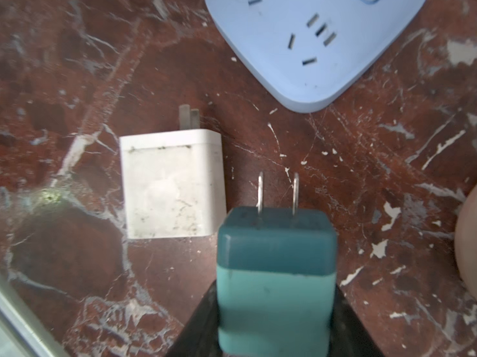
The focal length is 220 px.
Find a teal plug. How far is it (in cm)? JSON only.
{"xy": [277, 245], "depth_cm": 7.1}
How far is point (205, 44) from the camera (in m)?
0.150
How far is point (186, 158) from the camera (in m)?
0.120
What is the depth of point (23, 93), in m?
0.167
